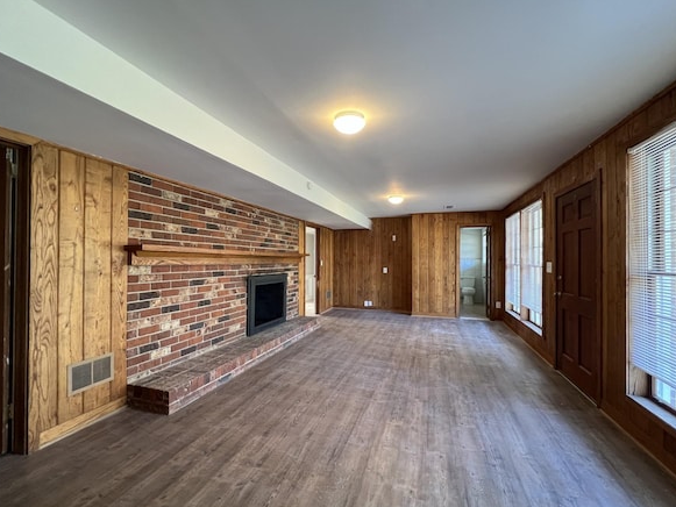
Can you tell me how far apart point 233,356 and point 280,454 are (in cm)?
161

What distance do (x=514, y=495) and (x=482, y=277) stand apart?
8.42 metres

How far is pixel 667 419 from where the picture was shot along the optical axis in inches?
78.8

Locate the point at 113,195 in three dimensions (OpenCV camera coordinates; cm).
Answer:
(-186, -48, 259)

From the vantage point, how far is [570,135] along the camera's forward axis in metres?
2.67

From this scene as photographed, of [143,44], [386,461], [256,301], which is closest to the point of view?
[143,44]

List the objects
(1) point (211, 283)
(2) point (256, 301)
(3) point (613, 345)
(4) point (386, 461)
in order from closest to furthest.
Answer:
(4) point (386, 461), (3) point (613, 345), (1) point (211, 283), (2) point (256, 301)

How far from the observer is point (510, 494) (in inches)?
67.2

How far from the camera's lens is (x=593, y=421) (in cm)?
250

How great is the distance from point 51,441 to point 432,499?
2.54m

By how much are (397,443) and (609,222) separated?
2.49 metres

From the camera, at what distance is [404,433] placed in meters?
2.32

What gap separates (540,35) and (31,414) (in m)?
3.68

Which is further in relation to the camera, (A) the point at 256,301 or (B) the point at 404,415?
(A) the point at 256,301

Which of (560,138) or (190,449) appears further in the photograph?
(560,138)

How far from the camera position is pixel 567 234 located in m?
3.43

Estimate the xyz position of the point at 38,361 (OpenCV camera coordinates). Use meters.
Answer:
(-2.03, 0.73, 2.10)

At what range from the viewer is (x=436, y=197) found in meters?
5.23

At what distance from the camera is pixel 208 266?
3.64 metres

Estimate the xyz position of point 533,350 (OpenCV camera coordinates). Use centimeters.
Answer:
(276, 138, 442)

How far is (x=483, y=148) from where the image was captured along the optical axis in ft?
9.60

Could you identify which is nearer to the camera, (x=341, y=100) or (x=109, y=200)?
(x=341, y=100)

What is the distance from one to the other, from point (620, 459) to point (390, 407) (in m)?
1.54
